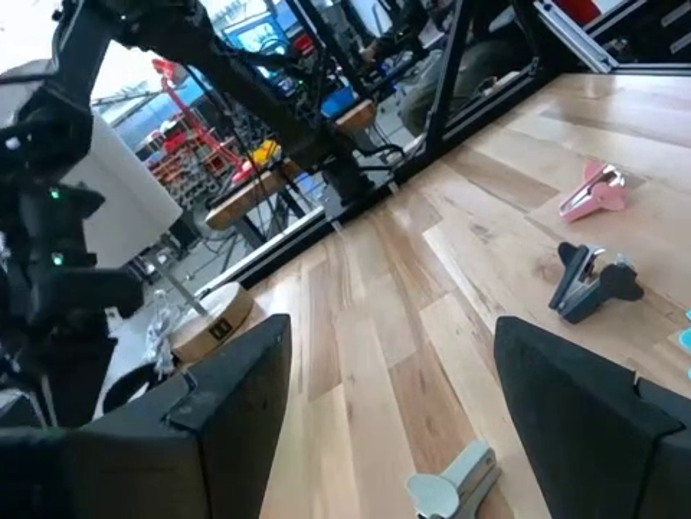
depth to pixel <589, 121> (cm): 53.1
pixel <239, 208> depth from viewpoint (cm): 182.0
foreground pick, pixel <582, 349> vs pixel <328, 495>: pixel <582, 349>
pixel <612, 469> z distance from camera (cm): 6.7
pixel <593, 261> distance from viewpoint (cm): 31.7
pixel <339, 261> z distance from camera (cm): 65.4
